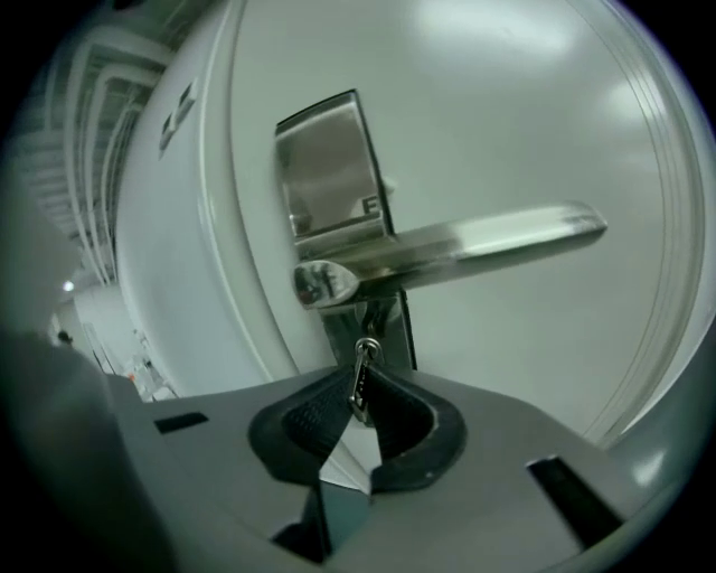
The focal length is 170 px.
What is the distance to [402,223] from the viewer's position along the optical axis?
121 mm

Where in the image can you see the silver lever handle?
[470, 245]

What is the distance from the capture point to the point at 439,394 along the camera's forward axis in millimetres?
63

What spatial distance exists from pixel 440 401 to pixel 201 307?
1.349ft

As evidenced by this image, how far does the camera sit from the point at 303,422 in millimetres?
61

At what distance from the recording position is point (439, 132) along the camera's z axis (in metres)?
0.09

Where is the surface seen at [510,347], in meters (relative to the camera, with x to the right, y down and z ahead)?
(0.133, 0.058, 0.115)

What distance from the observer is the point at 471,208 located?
0.324ft

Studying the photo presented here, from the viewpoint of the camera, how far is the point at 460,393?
6.2 cm

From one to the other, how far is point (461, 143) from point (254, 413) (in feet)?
0.60

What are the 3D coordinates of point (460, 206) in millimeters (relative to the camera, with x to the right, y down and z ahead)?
(68, -52, 100)

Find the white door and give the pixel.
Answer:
(526,102)

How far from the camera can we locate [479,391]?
0.200 ft

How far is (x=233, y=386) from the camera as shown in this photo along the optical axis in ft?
1.03

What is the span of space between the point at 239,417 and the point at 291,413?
20 mm

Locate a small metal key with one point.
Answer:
[360, 379]
